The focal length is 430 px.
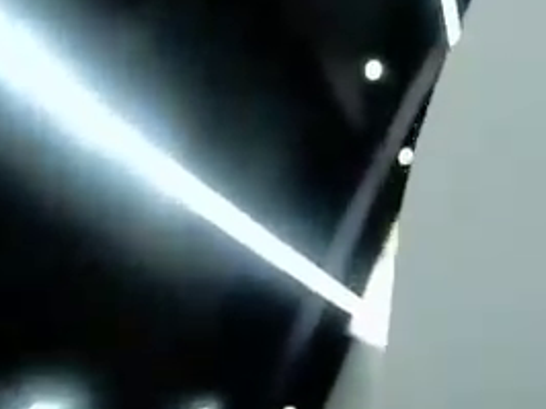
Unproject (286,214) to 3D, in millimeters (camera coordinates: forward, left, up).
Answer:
(3564, -109, -83)

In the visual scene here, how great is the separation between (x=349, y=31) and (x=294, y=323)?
2770 millimetres

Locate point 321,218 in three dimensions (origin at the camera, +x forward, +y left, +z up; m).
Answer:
(3.950, -0.438, -0.129)

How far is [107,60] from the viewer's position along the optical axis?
2.101m

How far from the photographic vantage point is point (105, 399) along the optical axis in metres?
2.736

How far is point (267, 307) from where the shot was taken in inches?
150.68

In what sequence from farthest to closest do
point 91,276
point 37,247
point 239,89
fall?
point 239,89 > point 91,276 > point 37,247

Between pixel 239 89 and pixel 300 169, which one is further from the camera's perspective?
pixel 300 169

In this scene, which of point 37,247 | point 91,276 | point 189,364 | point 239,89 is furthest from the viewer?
point 189,364

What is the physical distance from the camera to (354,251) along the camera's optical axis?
456.4 centimetres

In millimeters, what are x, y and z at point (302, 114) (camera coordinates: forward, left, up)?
(3372, -213, 707)

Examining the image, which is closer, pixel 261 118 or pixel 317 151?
pixel 261 118

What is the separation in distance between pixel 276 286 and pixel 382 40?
2493 mm

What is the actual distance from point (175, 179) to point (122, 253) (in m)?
0.608

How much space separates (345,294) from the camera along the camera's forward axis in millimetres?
4497

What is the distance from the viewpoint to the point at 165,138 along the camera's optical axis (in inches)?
99.45

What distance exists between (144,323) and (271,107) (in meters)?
1.743

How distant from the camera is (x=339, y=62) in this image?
11.552ft

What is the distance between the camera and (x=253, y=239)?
3.188 m

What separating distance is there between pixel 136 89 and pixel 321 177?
196.3 cm

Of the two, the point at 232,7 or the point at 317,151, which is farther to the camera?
the point at 317,151

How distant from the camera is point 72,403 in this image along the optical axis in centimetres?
253.6

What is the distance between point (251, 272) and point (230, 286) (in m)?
0.227
